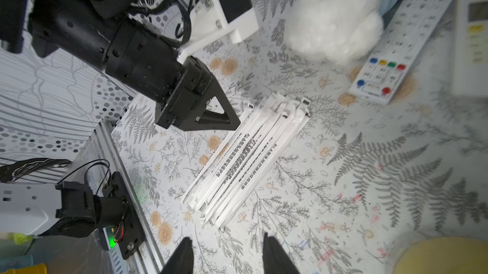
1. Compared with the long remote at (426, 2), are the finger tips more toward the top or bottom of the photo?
The finger tips are nearer the bottom of the photo than the long remote at (426, 2).
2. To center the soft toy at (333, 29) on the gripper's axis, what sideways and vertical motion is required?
In the gripper's own frame, pointing the fingers straight at the soft toy at (333, 29) calls for a shift of 12.9 cm right and 10.7 cm up.
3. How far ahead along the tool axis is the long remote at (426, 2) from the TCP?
22.1 cm ahead.
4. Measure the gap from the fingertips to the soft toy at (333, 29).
26.0 cm, roughly.
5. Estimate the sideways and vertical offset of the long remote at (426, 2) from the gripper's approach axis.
The gripper should go 25.1 cm right and 13.6 cm up.
